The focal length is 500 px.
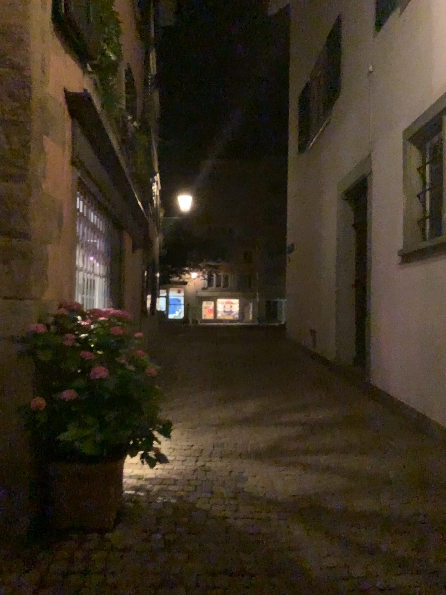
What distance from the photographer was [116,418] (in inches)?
116

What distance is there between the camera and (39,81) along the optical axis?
2986 millimetres

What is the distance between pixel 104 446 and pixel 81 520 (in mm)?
524

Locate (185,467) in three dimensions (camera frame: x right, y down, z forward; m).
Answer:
(-0.29, 1.40, 3.95)

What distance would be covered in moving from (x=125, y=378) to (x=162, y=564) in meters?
1.04

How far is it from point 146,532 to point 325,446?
6.91 ft

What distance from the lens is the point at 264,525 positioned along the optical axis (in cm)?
305

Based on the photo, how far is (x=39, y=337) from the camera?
2.81 m

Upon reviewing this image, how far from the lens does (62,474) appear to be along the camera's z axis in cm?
285

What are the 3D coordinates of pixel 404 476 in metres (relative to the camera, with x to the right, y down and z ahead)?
(1.39, 1.41, 3.79)

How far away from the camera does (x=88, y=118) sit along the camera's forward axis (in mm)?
3729

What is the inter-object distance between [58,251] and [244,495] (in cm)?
211

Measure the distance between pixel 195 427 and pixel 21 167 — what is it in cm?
311

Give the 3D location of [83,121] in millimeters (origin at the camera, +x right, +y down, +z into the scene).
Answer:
(-1026, -1260, 3686)

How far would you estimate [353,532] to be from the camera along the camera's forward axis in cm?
297

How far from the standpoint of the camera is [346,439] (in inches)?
184

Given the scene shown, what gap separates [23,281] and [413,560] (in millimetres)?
2666

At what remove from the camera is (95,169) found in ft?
13.4
